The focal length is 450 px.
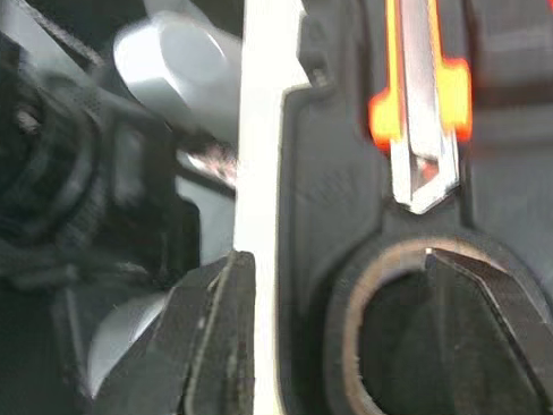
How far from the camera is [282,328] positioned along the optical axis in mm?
108

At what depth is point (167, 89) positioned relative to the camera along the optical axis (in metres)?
0.33

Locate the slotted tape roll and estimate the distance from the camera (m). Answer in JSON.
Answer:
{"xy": [343, 362], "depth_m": 0.105}

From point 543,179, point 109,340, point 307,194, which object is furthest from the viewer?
point 109,340

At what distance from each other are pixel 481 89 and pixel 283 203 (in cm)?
6.4

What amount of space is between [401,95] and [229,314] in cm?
8.4

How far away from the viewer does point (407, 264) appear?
106mm

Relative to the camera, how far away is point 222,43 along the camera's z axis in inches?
14.16

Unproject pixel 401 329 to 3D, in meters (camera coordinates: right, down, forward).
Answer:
(0.030, 0.029, 0.104)

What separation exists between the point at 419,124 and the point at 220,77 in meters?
0.25

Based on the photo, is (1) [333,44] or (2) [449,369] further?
(1) [333,44]

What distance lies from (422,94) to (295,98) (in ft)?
0.12

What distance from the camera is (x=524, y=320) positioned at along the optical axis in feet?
0.21

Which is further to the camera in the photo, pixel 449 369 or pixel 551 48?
pixel 551 48

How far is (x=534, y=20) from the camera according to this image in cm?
11.3

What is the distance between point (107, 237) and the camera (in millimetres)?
248

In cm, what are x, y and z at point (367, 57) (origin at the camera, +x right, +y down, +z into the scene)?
(2.8, -4.6, 13.5)

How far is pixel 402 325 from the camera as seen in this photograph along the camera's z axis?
104 mm
